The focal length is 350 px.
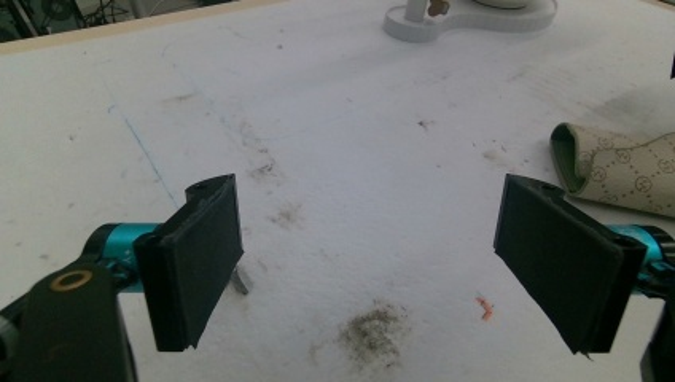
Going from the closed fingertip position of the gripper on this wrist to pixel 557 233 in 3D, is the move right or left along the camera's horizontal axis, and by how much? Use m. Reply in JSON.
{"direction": "right", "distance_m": 0.042}

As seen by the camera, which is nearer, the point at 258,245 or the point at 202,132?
the point at 258,245

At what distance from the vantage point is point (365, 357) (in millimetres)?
140

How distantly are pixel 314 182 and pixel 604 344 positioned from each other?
15.4cm

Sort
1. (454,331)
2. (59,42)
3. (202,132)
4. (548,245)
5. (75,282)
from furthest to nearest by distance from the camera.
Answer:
(59,42) > (202,132) > (454,331) > (548,245) > (75,282)

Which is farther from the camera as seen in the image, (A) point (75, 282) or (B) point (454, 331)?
(B) point (454, 331)

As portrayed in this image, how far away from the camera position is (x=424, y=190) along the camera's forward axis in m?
0.206

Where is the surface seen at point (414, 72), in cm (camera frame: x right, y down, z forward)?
(6.7, -10.4, 30.1)

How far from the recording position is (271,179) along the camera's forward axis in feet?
0.667

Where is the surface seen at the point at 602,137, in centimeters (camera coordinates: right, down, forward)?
(16.2, -3.3, 20.9)

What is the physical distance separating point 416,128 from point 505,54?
169 mm

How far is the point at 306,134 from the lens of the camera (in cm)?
23.3

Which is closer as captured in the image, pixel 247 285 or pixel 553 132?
pixel 247 285

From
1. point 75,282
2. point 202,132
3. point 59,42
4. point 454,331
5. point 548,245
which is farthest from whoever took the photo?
point 59,42

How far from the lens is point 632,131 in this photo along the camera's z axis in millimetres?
265

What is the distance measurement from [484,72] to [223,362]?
30.5 centimetres

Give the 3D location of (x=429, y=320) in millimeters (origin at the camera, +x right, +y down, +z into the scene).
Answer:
(40, 57, 152)

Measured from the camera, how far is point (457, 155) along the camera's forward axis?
0.230 metres

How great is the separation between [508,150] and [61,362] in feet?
0.825

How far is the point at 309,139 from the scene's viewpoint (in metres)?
0.230

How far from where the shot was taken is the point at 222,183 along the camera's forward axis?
9.6cm

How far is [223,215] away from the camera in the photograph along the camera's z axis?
0.300 feet

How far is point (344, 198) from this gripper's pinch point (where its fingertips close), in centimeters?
8.4

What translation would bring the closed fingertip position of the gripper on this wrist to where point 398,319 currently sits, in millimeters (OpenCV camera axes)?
(17, 49, 39)

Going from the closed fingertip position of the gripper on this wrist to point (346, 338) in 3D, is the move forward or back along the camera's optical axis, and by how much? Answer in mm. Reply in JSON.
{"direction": "forward", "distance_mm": 31}

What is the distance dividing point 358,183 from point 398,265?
0.057 metres

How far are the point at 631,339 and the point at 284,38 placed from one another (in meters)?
0.329
